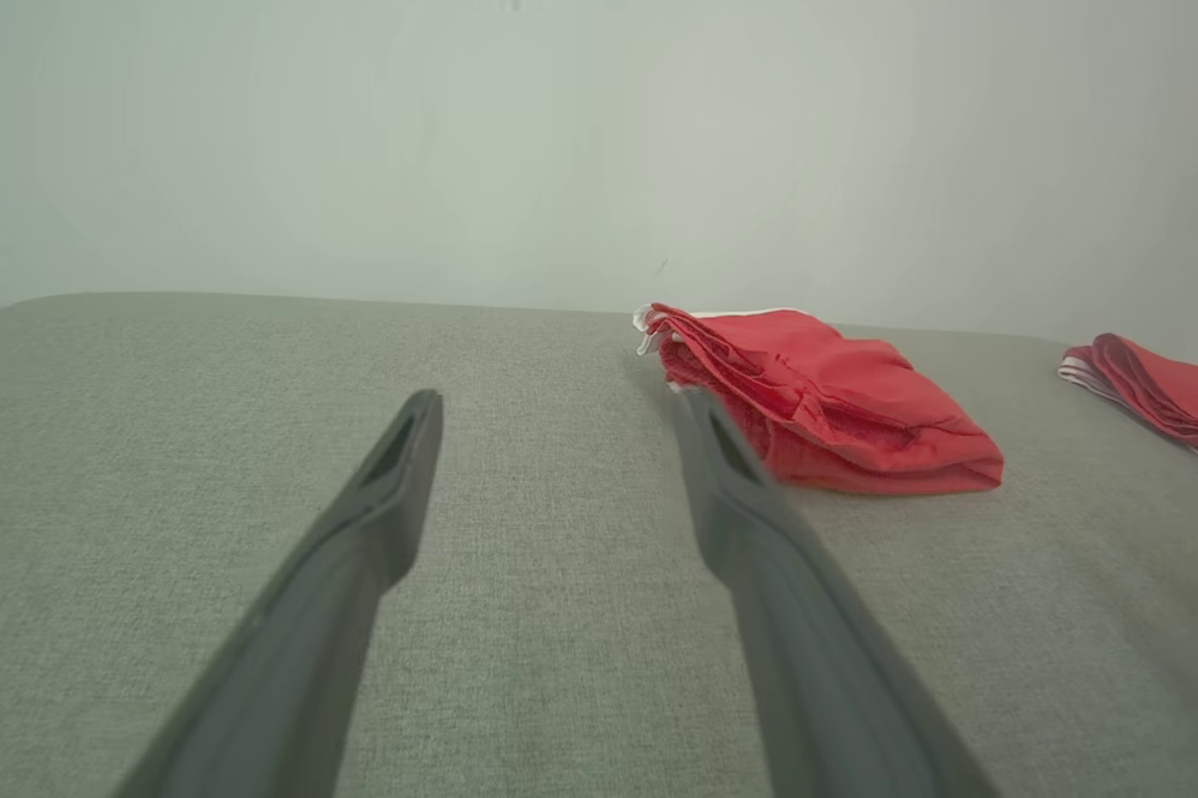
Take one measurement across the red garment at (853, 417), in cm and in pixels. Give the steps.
Actual size ≈ 20.3 cm
Edges: (659, 349), (1001, 470)
Size in the image = sqrt((1001 - 659)^2 + (470 - 349)^2) = 363 px
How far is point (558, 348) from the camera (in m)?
0.43
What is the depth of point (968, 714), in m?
0.22
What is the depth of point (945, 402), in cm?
30.9
